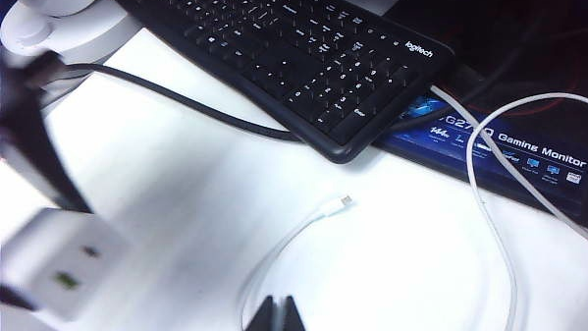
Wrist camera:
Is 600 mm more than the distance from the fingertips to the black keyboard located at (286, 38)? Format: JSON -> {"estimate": true}
